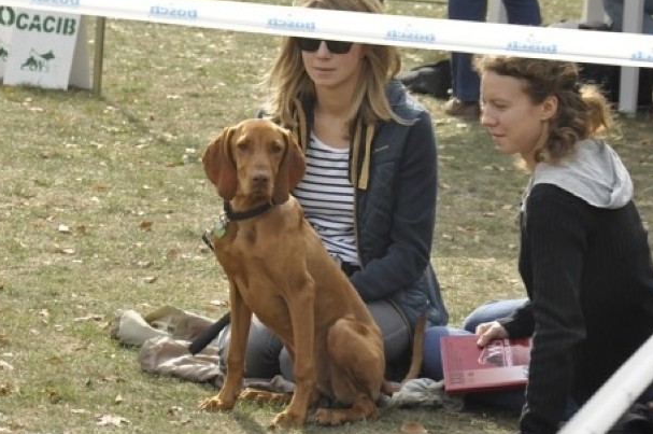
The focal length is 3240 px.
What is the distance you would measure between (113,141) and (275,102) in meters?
7.57

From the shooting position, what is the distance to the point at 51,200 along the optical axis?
16.0 meters

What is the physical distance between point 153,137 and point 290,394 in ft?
28.0

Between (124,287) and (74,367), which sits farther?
(124,287)

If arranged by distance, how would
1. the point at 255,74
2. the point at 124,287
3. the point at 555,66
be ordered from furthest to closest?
the point at 255,74 > the point at 124,287 > the point at 555,66

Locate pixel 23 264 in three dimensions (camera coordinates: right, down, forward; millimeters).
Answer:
(-1281, 200, 13698)

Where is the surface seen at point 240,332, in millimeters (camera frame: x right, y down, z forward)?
(-278, 371, 10459)

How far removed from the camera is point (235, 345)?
1044cm

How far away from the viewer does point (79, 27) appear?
20.5m

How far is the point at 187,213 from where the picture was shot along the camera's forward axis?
15982mm

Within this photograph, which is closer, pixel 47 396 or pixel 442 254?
pixel 47 396

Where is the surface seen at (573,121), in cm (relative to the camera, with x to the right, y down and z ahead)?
(72, -28, 949)

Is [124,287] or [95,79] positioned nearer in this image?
[124,287]

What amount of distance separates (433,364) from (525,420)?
1.65 m

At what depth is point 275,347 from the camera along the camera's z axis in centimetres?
1133

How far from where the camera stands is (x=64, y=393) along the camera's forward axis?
1046cm

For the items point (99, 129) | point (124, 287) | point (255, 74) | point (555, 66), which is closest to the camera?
point (555, 66)

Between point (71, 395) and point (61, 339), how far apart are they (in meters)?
1.33

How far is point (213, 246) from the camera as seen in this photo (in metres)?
10.2

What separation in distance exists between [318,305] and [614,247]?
3.81 ft

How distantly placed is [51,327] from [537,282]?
305cm

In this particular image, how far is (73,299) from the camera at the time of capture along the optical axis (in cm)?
1284

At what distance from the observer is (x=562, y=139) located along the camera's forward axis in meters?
9.42
